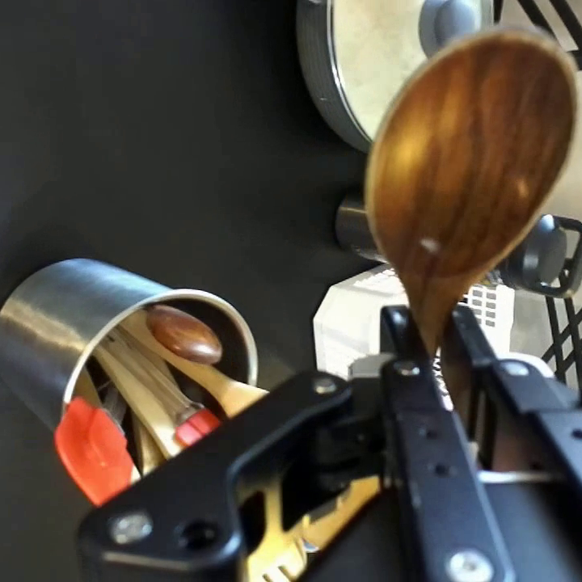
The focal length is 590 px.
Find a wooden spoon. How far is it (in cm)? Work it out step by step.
Position in the image: (467, 156)
Endpoints: (393, 265), (548, 37)
Size in pixels = √((548 − 393)² + (265 − 37)²) = 276 px
Real size ≈ 6.0 cm
Depth = focal length × real size ÷ size in pixels = 590 × 6.0 ÷ 276 = 12.8 cm
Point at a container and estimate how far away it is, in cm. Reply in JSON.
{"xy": [72, 301], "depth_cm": 40.7}
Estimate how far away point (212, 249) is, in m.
0.588
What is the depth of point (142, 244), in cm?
53.5
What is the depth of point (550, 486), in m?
0.094
